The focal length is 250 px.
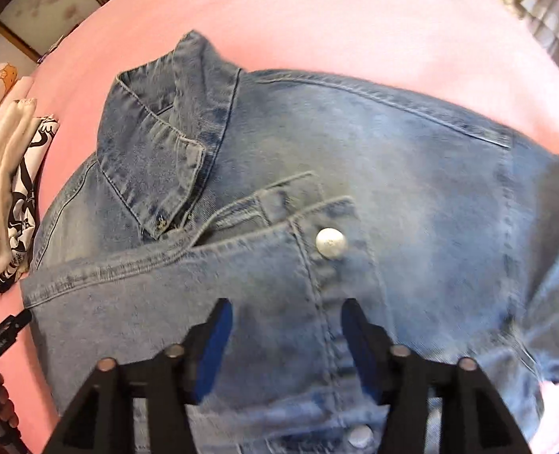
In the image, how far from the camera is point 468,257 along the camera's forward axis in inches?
4.78

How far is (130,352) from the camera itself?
5.81 inches

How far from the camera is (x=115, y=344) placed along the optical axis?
151 millimetres

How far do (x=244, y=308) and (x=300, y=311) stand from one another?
3.4 centimetres

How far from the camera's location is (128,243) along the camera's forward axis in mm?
163

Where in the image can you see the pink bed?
(365, 26)

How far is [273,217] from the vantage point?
0.481 feet

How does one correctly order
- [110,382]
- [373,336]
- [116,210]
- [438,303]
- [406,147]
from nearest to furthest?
[110,382], [373,336], [438,303], [406,147], [116,210]

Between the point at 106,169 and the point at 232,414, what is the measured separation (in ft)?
0.734

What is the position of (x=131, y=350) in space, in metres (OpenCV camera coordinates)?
(-0.117, 0.094, 0.148)

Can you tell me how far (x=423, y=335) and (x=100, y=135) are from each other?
0.994ft

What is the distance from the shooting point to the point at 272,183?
0.151 m

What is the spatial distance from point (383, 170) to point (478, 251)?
0.085m

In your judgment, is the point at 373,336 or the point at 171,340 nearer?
the point at 373,336

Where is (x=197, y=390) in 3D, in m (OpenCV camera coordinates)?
(-0.027, 0.052, 0.062)

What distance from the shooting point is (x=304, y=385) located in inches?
4.88

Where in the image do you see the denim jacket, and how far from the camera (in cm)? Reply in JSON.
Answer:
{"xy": [425, 205], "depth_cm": 13.4}

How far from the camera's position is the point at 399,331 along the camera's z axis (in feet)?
0.398
